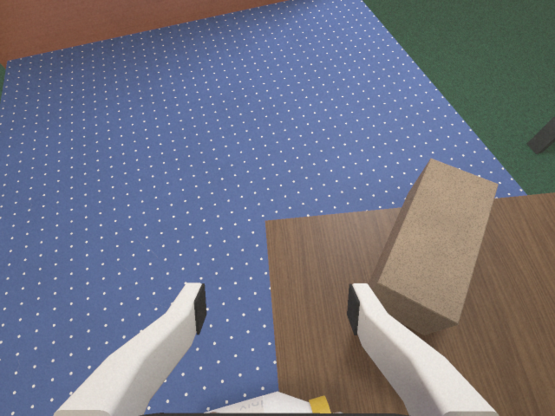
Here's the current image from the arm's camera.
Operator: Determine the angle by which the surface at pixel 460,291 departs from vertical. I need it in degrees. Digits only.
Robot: 90
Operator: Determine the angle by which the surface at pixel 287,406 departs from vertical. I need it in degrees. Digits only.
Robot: 37
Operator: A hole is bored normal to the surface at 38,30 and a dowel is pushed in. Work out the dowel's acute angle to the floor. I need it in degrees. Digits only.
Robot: 0
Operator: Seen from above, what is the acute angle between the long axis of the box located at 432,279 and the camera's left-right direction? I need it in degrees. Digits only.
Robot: 60
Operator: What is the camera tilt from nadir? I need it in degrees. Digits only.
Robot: 29
